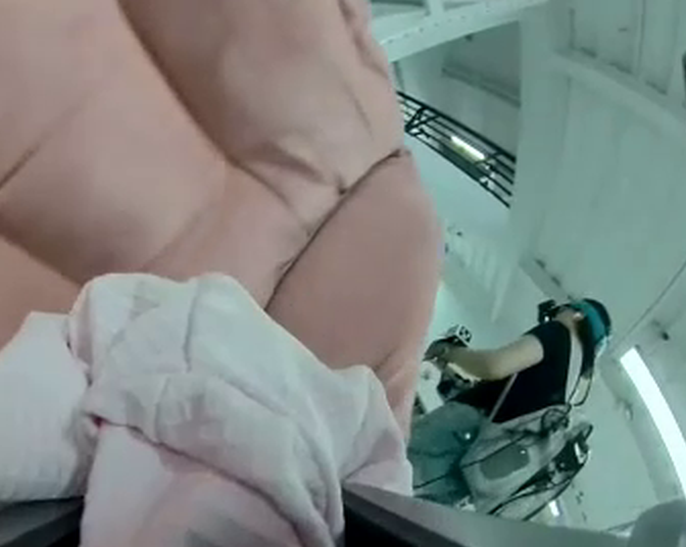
Comparing how far the spot at pixel [356, 129] and the spot at pixel [158, 123] are from the camera, the nearer is the spot at pixel [158, 123].
From the camera's viewpoint, the closer of the spot at pixel [352, 311] and the spot at pixel [148, 123] is the spot at pixel [148, 123].
The range from the camera to the spot at pixel [217, 178] is 21.0 centimeters.
As for the spot at pixel [278, 313] and the spot at pixel [54, 496], the farther away is the spot at pixel [278, 313].
